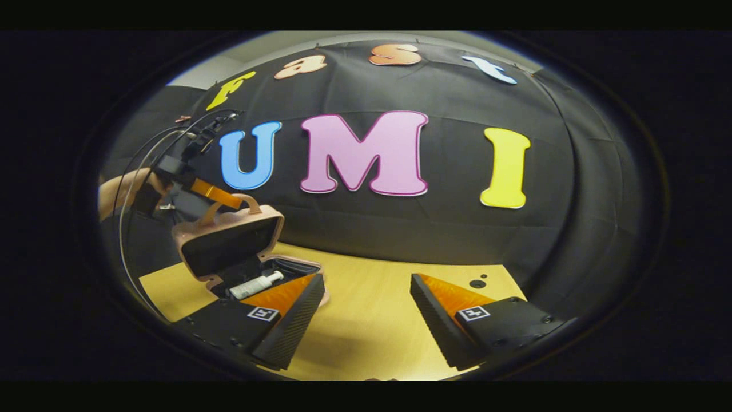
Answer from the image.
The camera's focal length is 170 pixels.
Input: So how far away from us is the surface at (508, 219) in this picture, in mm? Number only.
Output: 433
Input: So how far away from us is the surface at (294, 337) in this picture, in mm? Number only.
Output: 67
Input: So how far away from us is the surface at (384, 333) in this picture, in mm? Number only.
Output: 295
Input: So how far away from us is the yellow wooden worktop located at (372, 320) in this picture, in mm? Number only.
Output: 339
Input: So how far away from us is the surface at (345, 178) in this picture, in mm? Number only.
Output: 488
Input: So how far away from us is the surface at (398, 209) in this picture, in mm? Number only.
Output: 506
